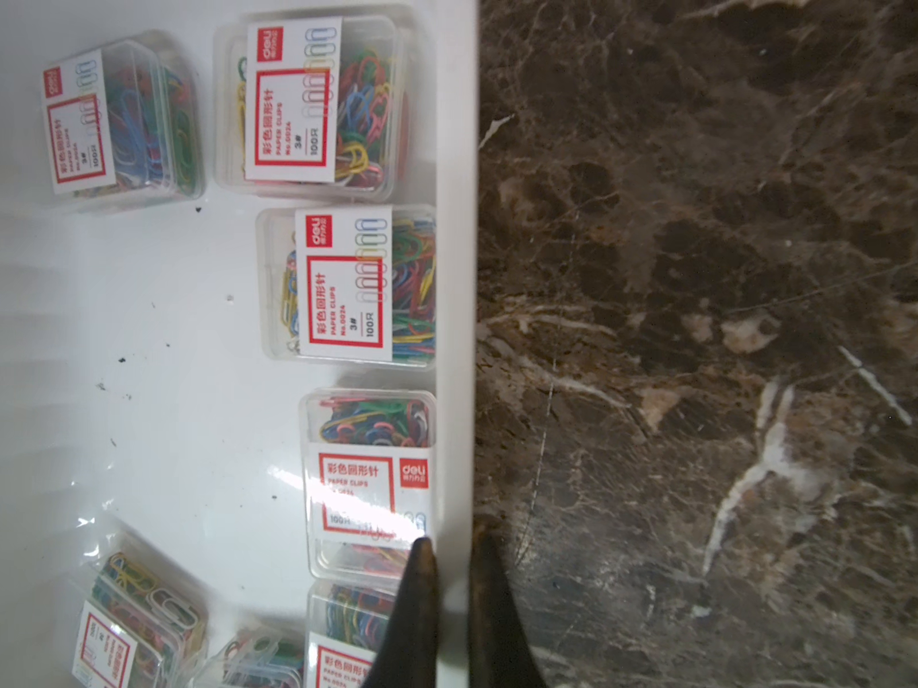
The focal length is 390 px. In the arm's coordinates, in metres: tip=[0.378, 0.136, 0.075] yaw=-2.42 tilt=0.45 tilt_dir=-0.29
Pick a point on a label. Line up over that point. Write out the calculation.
Label: pixel (291, 96)
Going straight down, the gripper lands at: (493, 462)
Error right in the picture: about -0.061 m
Error up in the picture: about 0.120 m
Picture right, in the arm's axes = (cos(yaw), sin(yaw)) = (cos(-2.42), sin(-2.42)) = (-0.751, -0.661)
Picture up, in the arm's axes = (-sin(yaw), cos(yaw)) = (0.661, -0.751)
Move = error right * picture right + error up * picture up = -0.061 * (-0.751, -0.661) + 0.120 * (0.661, -0.751) = (0.125, -0.050) m
Target = tip + move = (0.378, 0.136) + (0.125, -0.050) = (0.503, 0.086) m
Distance to move = sqrt(0.125^2 + (-0.050)^2) = 0.135 m
Lined up to begin with (within 0.02 m)? 0.135 >= 0.02, so no
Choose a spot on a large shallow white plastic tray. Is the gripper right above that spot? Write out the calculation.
Large shallow white plastic tray: pixel (50, 433)
Going straight down, the gripper lands at: (493, 462)
Error right in the picture: about -0.208 m
Error up in the picture: about 0.000 m
Picture right, in the arm's axes = (cos(yaw), sin(yaw)) = (cos(-2.42), sin(-2.42)) = (-0.751, -0.661)
Picture up, in the arm's axes = (-sin(yaw), cos(yaw)) = (0.661, -0.751)
Move = error right * picture right + error up * picture up = -0.208 * (-0.751, -0.661) + 0.000 * (0.661, -0.751) = (0.156, 0.137) m
Target = tip + move = (0.378, 0.136) + (0.156, 0.137) = (0.534, 0.273) m
Distance to move = sqrt(0.156^2 + 0.137^2) = 0.208 m
Lined up (within 0.02 m)? 0.208 >= 0.02, so no
